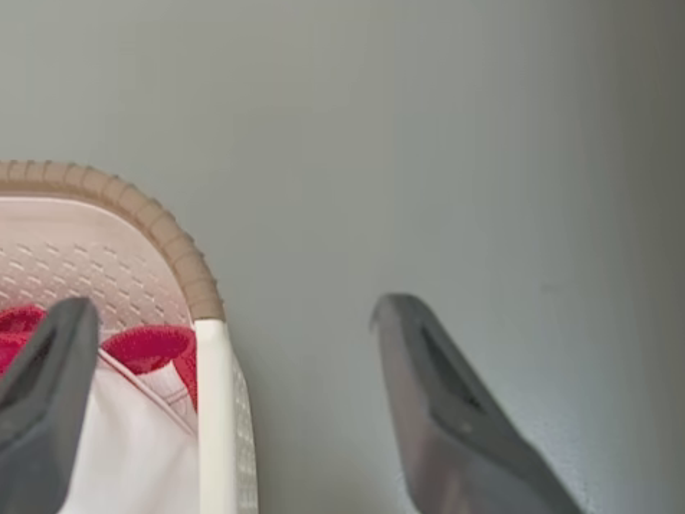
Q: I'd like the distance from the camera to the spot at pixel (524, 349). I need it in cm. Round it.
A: About 31 cm
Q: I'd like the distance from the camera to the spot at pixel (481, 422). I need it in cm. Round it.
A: About 9 cm
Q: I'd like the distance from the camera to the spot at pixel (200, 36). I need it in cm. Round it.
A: About 35 cm
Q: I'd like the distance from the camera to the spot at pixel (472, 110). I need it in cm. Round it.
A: About 33 cm
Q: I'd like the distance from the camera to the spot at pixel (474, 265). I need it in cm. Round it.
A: About 32 cm
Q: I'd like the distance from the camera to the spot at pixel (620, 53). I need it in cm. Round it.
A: About 34 cm
